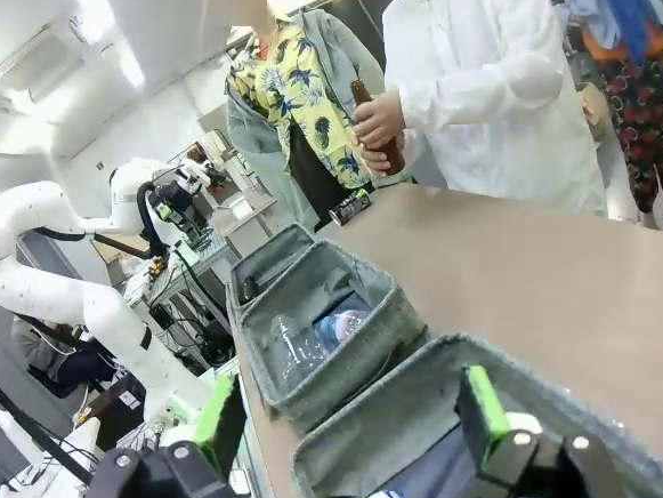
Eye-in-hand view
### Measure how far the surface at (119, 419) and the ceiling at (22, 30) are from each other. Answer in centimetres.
245 centimeters

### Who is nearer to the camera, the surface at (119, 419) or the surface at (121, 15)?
The surface at (119, 419)

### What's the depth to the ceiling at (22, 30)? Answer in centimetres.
180 centimeters

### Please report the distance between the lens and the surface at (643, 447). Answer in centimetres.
19 centimeters

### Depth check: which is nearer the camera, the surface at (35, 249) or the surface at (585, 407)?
The surface at (585, 407)

